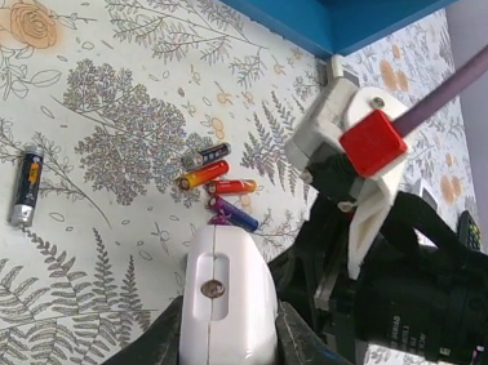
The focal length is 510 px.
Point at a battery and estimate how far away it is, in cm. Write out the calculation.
Location: (26, 195)
Endpoints: (20, 226), (36, 149)
Size in pixels = √((36 − 20)² + (226 − 149)²) = 79 px
Physical size ≈ 4.2 cm
Distance = focal length × physical size ÷ size in pixels = 510 × 4.2 ÷ 79 = 27.1 cm
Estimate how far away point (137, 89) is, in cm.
32.9
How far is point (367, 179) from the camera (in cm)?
19.4
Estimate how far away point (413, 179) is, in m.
0.618
